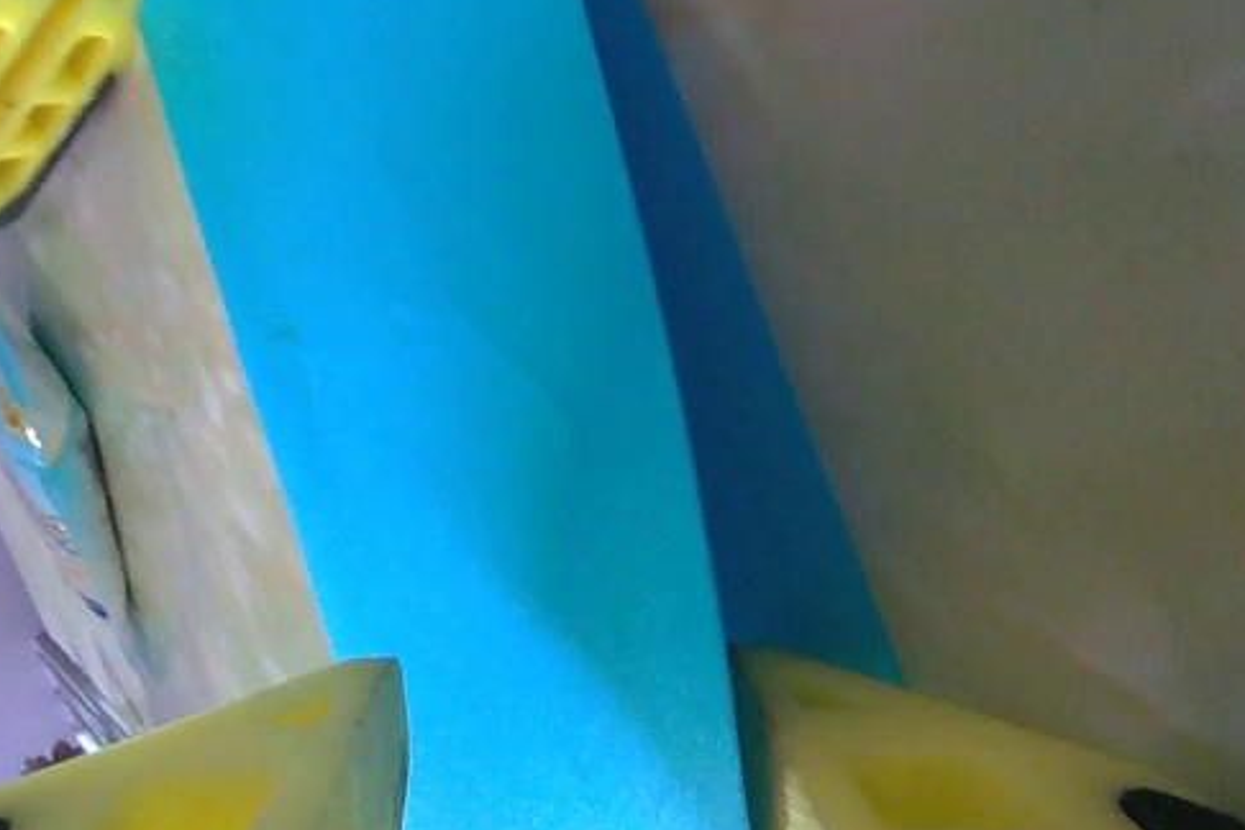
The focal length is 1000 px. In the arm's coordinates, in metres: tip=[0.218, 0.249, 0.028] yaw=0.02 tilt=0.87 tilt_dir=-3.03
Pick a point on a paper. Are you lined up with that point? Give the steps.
Paper: at (457, 252)
Spot straight below the gripper: (661, 621)
Gap right in the image ≈ -0.030 m
Gap up in the image ≈ 0.031 m
Image right, in the arm's axes = (cos(yaw), sin(yaw)) = (cos(0.02), sin(0.02)) = (1.000, 0.020)
Image up, in the arm's axes = (-sin(yaw), cos(yaw)) = (-0.020, 1.000)
Move = gap right · image right + gap up · image up = -0.030 · (1.000, 0.020) + 0.031 · (-0.020, 1.000) = (-0.031, 0.030) m
Goal = tip + move = (0.218, 0.249) + (-0.031, 0.030) = (0.187, 0.279) m
Distance to move = √((-0.031)² + 0.030²) = 0.043 m
Lined up (within 0.02 m)? 0.043 ≥ 0.02, so no
